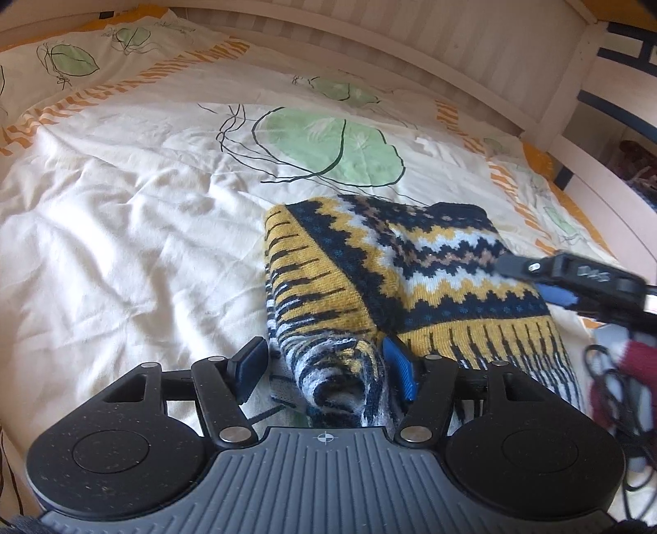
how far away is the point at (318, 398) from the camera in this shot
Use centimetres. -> 10.6 cm
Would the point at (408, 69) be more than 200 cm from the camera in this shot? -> no
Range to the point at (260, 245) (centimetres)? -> 20.2 cm
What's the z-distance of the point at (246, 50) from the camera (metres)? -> 0.663 m
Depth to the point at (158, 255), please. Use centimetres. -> 16.7 cm
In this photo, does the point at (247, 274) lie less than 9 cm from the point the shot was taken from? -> no
